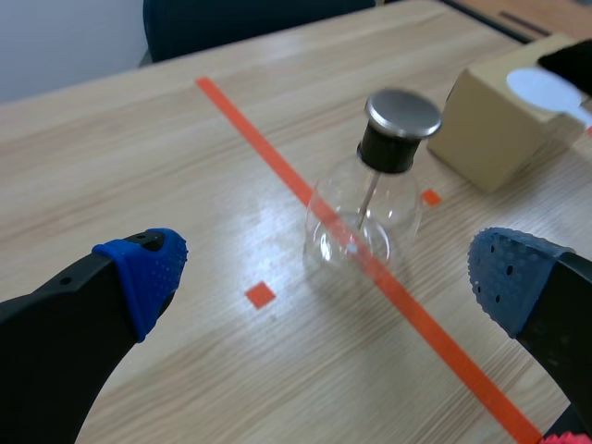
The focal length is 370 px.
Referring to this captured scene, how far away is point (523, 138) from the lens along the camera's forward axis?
342mm

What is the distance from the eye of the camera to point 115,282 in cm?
8.4

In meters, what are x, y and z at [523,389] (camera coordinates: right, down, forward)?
(0.174, 0.125, 0.280)

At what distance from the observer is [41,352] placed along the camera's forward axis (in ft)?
0.213

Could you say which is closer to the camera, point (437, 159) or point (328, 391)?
point (328, 391)

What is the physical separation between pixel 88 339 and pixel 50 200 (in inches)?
13.60

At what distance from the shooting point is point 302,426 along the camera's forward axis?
0.254 meters

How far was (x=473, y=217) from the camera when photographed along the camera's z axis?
38.3cm

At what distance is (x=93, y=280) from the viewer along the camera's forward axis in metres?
0.077

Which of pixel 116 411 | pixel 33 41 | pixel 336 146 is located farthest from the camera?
pixel 33 41

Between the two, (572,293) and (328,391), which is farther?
(328,391)

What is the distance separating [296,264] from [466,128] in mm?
235

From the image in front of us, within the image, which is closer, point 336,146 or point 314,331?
point 314,331

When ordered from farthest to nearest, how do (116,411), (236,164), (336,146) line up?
(336,146), (236,164), (116,411)

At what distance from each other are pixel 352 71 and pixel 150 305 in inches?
20.36

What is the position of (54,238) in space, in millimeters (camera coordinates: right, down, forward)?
(-224, 8, 329)

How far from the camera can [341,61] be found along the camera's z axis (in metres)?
0.548

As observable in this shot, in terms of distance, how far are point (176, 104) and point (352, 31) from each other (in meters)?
0.336

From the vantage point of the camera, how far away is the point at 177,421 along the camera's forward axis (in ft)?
0.821

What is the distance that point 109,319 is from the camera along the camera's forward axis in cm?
8.2

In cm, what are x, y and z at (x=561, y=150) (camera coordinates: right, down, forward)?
(33.3, -10.1, 45.7)

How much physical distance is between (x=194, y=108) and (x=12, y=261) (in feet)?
0.841

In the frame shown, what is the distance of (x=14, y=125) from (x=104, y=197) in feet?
0.553
